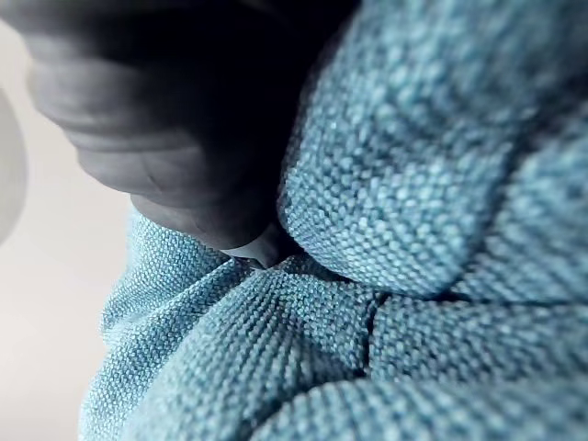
How far does the camera sit from the spot at (x=559, y=182), in cm? Answer in JSON.
Answer: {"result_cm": 3.2}
which one is more distant the spot at (x=140, y=366) or the spot at (x=185, y=402)
Answer in JSON.
Answer: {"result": "spot at (x=140, y=366)"}
Tell me the distance from the camera to the spot at (x=171, y=108). (Unit: cm) Answer in JSON.
Answer: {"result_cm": 4.4}
I'd like to know the distance between the spot at (x=185, y=402) and the spot at (x=559, y=182). (Unit: cm) Answer in JSON.
Answer: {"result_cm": 6.6}
How much distance separates the camera from the spot at (x=243, y=323), in cm? Answer in JSON.
Answer: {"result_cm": 6.1}
what's the real distance the spot at (x=171, y=108) to the spot at (x=266, y=362)
(Unit: cm) Answer in JSON.
Answer: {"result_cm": 4.8}
